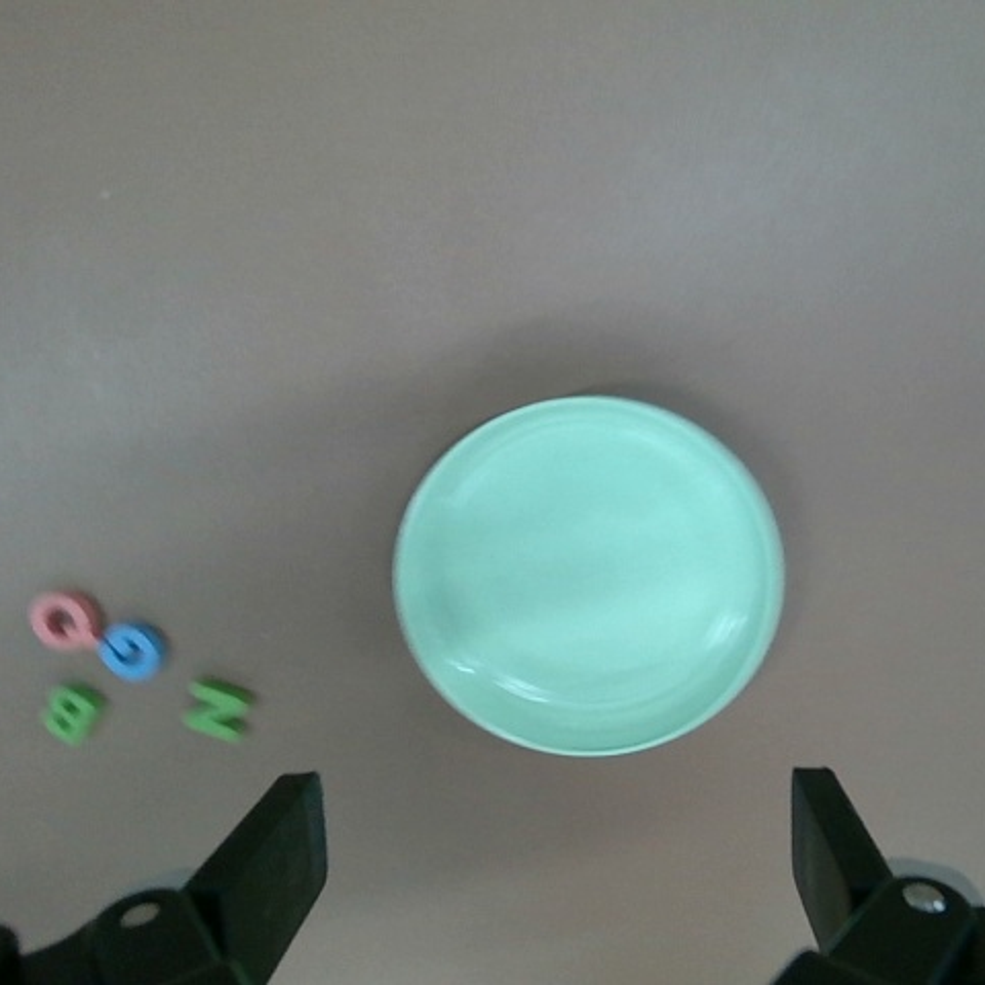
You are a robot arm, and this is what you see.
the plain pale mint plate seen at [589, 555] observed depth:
43.0 cm
